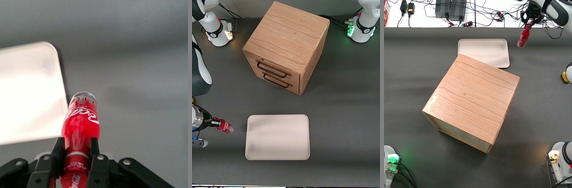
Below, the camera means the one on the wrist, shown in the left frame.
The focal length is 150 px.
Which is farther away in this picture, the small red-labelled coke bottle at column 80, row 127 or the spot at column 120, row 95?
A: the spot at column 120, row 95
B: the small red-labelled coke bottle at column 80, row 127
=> A
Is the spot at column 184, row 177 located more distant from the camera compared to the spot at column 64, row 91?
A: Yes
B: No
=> A
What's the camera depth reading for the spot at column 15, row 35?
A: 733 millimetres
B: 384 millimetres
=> B
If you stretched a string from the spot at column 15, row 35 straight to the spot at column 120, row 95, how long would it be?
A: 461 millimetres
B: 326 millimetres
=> B
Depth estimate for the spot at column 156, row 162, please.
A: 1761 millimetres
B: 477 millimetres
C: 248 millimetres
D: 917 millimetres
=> B
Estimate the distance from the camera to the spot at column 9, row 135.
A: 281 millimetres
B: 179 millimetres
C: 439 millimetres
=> C
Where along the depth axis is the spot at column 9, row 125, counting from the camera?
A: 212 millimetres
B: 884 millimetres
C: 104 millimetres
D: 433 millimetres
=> D
